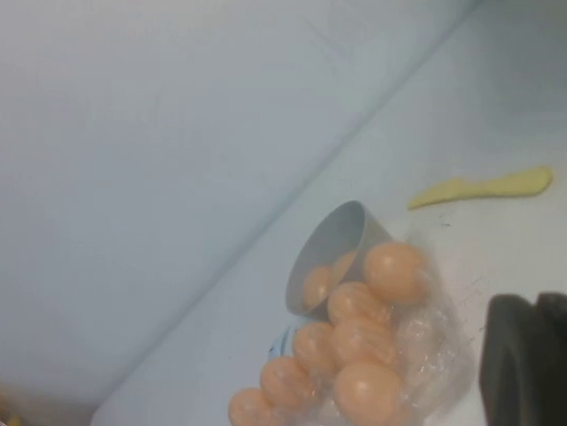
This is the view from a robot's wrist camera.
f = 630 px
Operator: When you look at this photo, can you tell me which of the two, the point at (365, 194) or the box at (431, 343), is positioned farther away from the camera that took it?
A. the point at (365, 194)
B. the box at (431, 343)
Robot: A
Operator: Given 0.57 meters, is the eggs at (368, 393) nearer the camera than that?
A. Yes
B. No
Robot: A
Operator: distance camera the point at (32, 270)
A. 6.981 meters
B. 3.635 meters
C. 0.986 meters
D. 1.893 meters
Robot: C
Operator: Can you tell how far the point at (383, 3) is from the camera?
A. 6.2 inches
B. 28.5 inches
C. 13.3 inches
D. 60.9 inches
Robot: B
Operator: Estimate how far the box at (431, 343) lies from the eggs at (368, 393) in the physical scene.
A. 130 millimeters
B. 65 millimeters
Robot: B
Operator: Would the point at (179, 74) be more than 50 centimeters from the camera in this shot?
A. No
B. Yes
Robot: B
